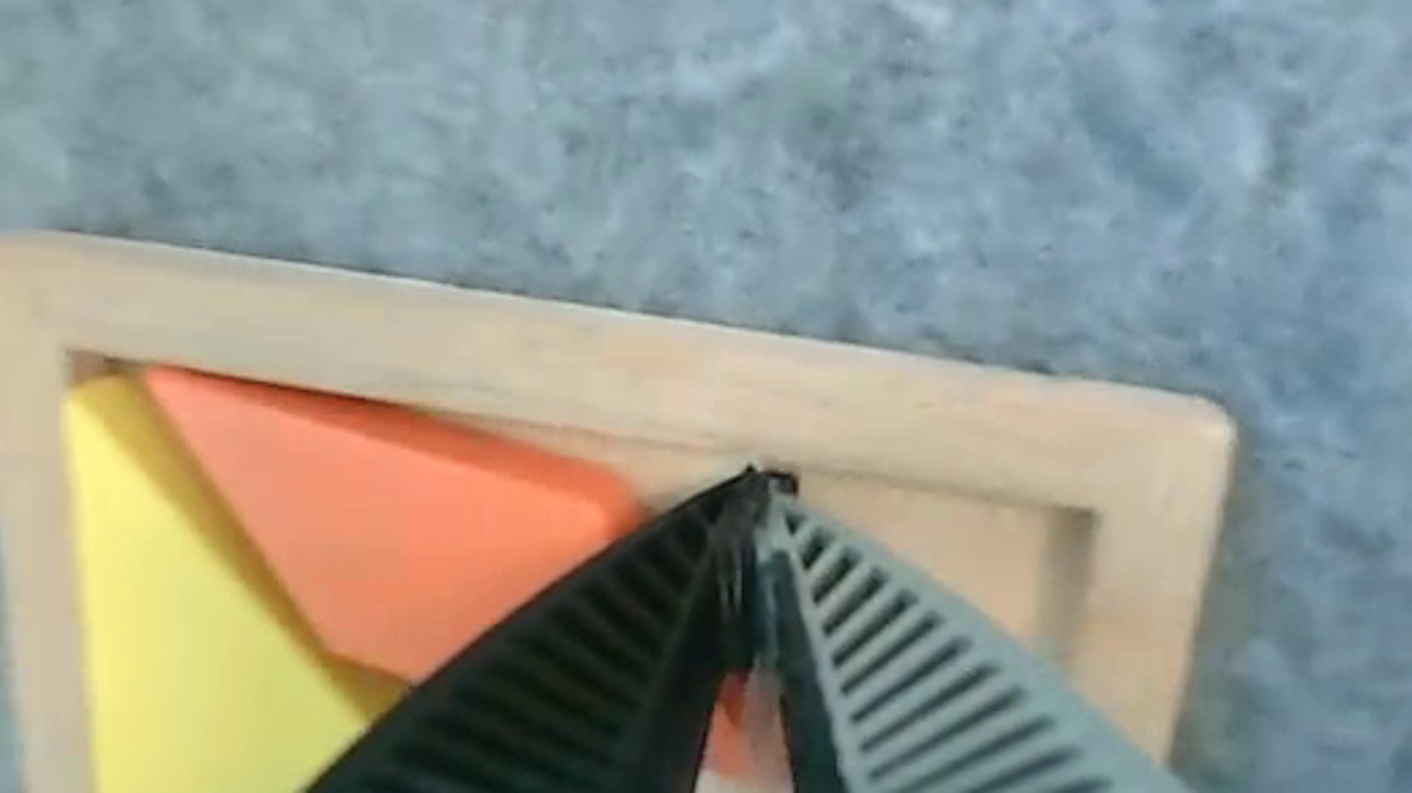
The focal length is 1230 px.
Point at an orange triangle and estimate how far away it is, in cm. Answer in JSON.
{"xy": [396, 513], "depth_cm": 12.5}
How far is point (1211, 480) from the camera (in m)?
0.108
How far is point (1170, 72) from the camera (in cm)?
10.6
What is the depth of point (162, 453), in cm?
12.9
